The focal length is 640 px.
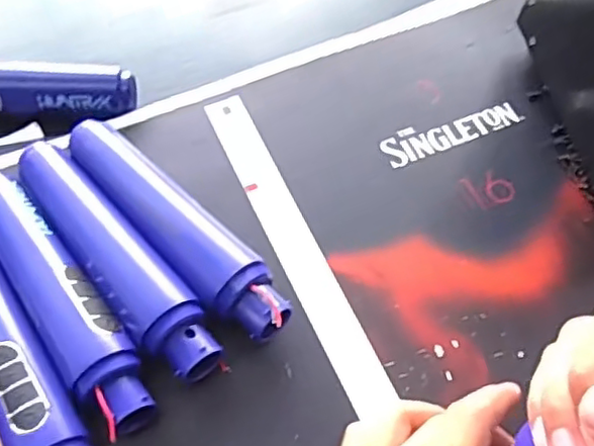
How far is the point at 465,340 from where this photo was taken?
35.8 cm

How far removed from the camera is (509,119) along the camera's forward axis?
1.435 ft

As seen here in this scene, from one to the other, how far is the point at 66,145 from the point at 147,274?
11.0 cm

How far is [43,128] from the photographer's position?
16.66 inches

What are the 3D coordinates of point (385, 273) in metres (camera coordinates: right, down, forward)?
(0.051, 0.030, 0.377)

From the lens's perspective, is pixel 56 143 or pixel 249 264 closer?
pixel 249 264

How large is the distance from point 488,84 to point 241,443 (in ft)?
0.939

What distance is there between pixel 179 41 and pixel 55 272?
0.469 metres

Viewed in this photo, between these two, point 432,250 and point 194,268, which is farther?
point 432,250

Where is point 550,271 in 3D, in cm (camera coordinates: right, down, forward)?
(14.5, 2.9, 38.2)

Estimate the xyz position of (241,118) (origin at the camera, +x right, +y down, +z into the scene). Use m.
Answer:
(-0.037, -0.067, 0.430)

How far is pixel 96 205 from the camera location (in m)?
0.361

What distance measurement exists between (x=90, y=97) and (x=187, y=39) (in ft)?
1.162

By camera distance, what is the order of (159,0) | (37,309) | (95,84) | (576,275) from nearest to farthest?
(37,309) → (576,275) → (95,84) → (159,0)

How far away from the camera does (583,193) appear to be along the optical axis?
1.339ft

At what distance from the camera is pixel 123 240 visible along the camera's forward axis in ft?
1.151

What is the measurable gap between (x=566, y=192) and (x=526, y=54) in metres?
0.106

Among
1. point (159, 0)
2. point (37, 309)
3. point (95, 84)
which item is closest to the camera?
point (37, 309)

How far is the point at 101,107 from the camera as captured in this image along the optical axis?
42.2cm

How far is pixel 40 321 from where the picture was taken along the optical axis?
324 mm

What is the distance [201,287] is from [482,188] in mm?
188

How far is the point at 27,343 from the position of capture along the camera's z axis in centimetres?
31.7

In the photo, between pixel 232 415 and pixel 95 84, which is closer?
pixel 232 415
